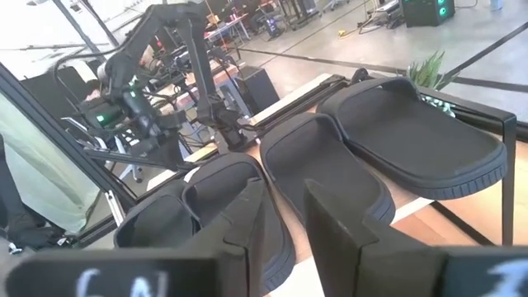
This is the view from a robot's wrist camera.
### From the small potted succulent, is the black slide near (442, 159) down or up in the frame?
down

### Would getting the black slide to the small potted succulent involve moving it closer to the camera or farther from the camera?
farther

